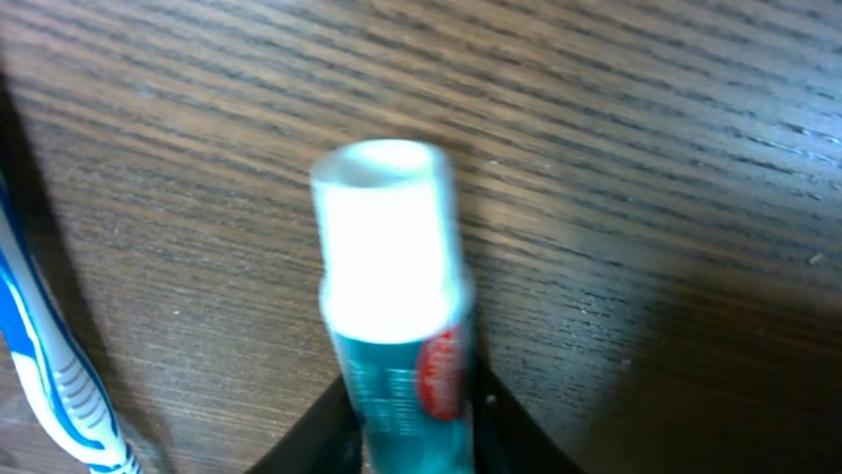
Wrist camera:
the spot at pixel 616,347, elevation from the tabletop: 0 centimeters
